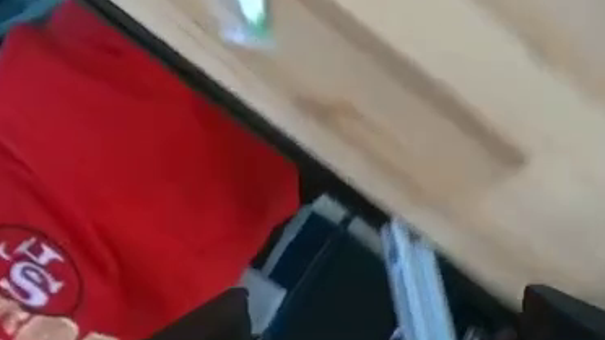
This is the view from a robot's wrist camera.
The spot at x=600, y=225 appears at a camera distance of 194 millimeters.
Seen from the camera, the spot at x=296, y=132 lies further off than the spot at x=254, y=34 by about 38 millimeters.
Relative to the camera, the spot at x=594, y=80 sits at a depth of 155 millimeters.
